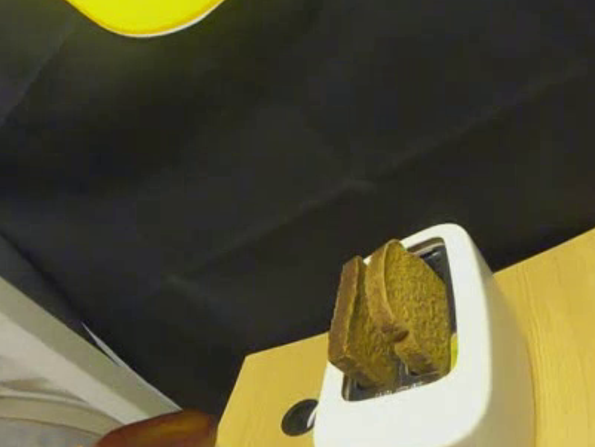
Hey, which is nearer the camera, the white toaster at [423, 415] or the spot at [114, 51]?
white toaster at [423, 415]

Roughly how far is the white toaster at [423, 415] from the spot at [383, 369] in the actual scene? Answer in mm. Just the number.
50

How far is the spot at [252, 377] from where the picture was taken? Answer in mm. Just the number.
643

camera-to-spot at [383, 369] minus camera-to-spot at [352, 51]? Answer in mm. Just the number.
-132

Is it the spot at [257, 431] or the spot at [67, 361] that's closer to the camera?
spot at [67, 361]

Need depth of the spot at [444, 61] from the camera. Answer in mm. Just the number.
414

